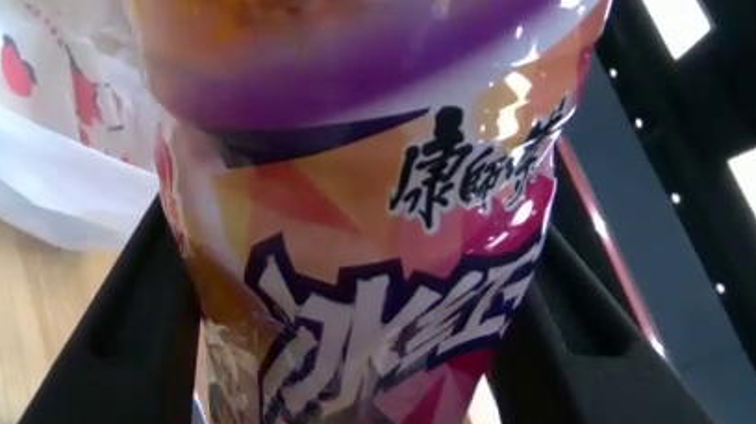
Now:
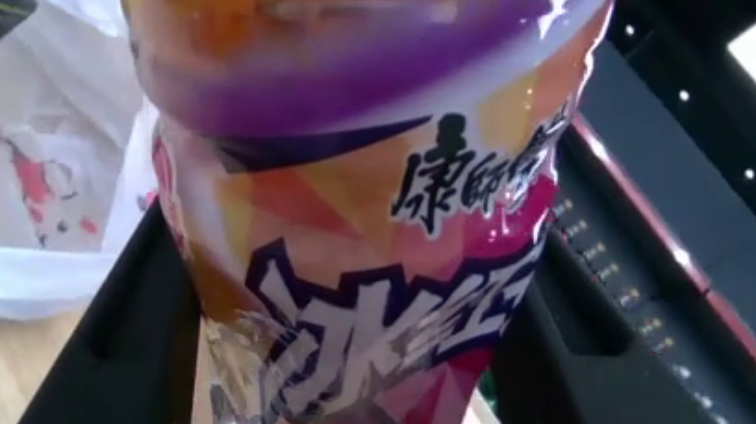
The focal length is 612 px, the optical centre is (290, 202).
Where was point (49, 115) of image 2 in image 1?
[110, 36]
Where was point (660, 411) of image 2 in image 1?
on the gripper
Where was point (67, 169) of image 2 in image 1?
[118, 99]
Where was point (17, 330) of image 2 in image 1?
[48, 257]
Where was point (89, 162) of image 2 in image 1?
[140, 98]
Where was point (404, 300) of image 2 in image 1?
on the gripper
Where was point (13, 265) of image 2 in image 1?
[82, 174]
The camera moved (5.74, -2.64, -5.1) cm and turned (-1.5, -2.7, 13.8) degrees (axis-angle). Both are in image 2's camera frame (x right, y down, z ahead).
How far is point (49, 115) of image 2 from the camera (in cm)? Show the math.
Same point in image 1: (110, 36)
Lens distortion: small
Without the rotation = (110, 36) rotated by (1.5, 2.7, -13.8) degrees = (104, 65)
Shift in x = 104 - 49 = 55 px
Pixels from centre = 104 - 290 = -186 px
Depth = (focal length × move right - pixels from centre × move ahead) / shift = (612 × 5.74 - (-186) × (-5.1)) / 55 = (3512.88 - 948.6) / 55 = 2564.28 / 55 = 46.6 cm
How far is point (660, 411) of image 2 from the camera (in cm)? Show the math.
Same point in image 1: it moves with the camera, so can't triangulate
Depth ≈ 7.3 cm
